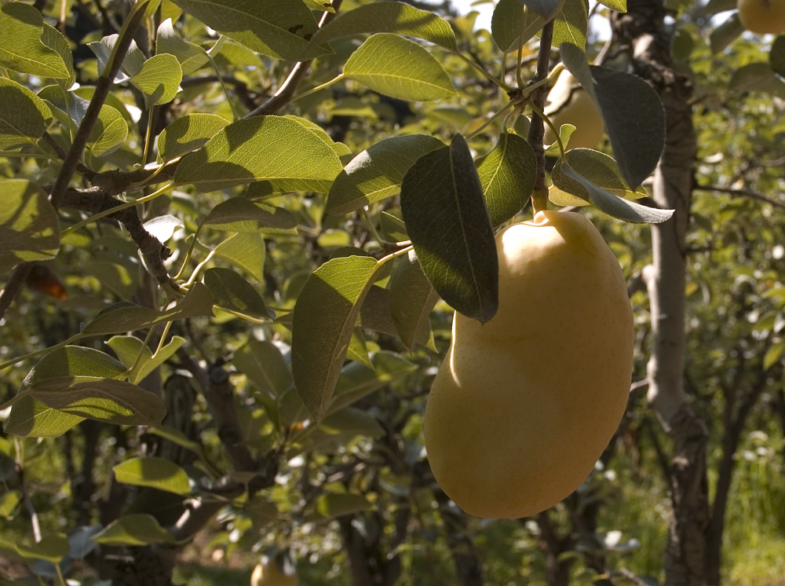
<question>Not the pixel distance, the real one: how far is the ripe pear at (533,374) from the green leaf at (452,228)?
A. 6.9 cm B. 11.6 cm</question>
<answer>A. 6.9 cm</answer>
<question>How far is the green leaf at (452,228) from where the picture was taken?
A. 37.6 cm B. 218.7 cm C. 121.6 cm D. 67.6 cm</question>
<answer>A. 37.6 cm</answer>
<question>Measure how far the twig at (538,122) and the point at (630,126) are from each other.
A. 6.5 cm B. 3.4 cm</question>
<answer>A. 6.5 cm</answer>
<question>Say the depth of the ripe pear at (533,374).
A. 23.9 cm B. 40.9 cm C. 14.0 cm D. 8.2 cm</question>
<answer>B. 40.9 cm</answer>
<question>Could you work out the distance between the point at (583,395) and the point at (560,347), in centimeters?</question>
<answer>2.0 cm</answer>
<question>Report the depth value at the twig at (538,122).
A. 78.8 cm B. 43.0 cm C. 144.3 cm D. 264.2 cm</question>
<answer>B. 43.0 cm</answer>
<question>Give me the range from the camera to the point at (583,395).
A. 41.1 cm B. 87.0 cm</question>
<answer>A. 41.1 cm</answer>
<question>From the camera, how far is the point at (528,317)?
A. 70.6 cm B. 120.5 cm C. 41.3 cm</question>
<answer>C. 41.3 cm</answer>
